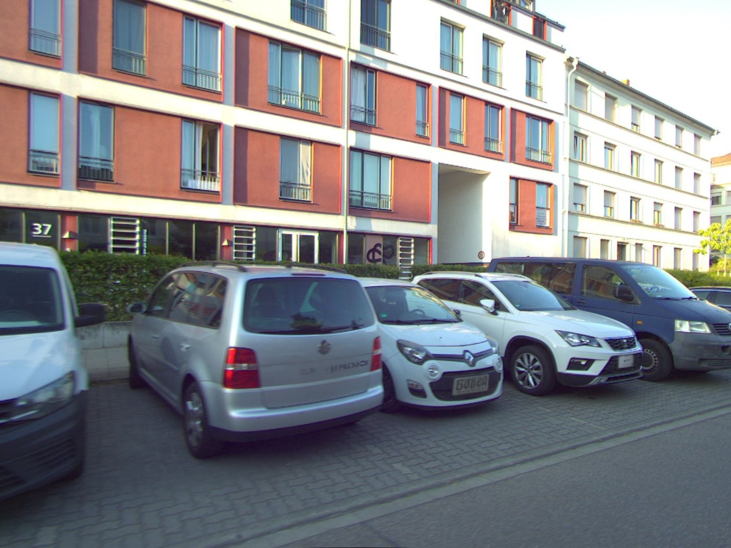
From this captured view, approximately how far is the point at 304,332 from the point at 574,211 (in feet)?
89.2

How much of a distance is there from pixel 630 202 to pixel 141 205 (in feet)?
104

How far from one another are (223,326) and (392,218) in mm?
17180

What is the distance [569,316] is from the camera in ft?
20.2

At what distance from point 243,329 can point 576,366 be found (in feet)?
14.2

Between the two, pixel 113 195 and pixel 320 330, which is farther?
pixel 113 195

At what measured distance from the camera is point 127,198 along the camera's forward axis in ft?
48.3

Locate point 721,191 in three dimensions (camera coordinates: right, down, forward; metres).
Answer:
(46.15, -10.32, 58.85)

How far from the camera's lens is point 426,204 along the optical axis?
2119 centimetres

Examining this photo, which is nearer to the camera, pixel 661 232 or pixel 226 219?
pixel 226 219

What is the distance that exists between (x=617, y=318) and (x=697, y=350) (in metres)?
1.42

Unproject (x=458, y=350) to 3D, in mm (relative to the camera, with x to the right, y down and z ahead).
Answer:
(1048, 837, 5079)

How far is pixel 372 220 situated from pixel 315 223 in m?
2.75

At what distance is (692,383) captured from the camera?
22.4 feet

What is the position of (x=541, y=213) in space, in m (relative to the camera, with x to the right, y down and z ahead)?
(9.96, -3.30, 25.69)

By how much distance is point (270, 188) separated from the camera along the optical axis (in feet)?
56.6

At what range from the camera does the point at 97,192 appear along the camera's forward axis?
46.9 ft

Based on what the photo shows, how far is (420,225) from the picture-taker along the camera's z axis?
21.0 meters

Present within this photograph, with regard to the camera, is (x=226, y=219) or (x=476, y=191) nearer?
(x=226, y=219)

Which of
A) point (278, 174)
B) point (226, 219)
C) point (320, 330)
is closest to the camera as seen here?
point (320, 330)

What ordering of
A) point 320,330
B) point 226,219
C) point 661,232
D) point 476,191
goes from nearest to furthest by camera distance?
1. point 320,330
2. point 226,219
3. point 476,191
4. point 661,232

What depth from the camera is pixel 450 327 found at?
5.41m

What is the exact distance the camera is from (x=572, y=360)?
574 centimetres
